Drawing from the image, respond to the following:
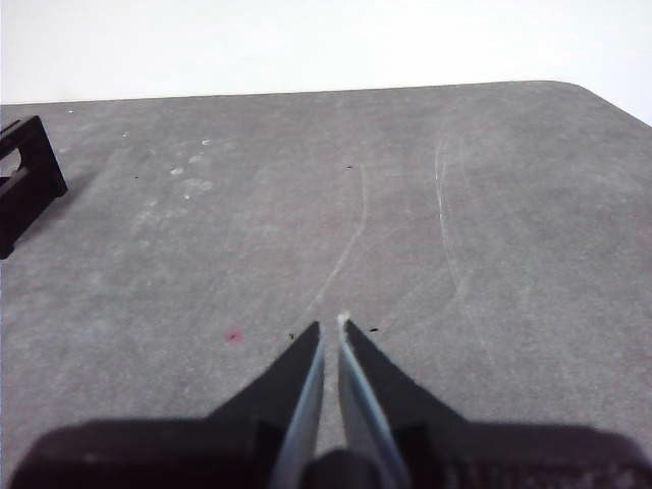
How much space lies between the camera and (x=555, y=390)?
0.826ft

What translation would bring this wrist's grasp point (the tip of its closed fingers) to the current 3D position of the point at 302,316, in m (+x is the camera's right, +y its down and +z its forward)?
(-0.021, 0.023, 0.173)

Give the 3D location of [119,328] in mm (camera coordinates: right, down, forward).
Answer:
(-140, 56, 301)

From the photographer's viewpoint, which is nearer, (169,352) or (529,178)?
(169,352)

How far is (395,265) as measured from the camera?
34.9 centimetres

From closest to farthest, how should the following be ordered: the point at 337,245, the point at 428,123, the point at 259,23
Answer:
the point at 337,245, the point at 428,123, the point at 259,23

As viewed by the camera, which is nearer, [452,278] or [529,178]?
[452,278]

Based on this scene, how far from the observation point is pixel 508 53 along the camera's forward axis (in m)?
0.71

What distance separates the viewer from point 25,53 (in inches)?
26.70

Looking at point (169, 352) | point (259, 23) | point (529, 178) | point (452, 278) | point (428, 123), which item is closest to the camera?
point (169, 352)

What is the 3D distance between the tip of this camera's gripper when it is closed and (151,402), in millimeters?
168

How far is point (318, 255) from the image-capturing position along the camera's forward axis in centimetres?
36.2

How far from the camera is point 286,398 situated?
0.09 m

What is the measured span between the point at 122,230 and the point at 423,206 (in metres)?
0.27

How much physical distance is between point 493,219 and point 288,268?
183 mm

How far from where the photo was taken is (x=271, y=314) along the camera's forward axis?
0.31 meters

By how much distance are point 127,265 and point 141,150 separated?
0.24 metres

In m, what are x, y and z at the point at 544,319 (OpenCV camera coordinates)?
(0.135, 0.049, 0.296)

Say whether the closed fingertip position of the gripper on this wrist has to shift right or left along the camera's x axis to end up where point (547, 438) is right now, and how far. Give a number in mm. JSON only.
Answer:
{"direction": "right", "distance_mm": 26}

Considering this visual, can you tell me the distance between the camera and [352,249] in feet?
1.21

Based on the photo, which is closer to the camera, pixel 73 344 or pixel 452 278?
pixel 73 344

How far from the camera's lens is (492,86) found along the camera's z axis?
2.365ft

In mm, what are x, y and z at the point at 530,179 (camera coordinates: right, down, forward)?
(194, -63, 456)

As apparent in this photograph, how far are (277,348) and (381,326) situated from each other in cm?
6.8

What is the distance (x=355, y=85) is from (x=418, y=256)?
454 mm

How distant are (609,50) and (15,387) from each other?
0.84 meters

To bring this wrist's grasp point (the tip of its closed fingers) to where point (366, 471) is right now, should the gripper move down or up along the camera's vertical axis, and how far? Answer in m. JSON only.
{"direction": "down", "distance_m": 0.018}
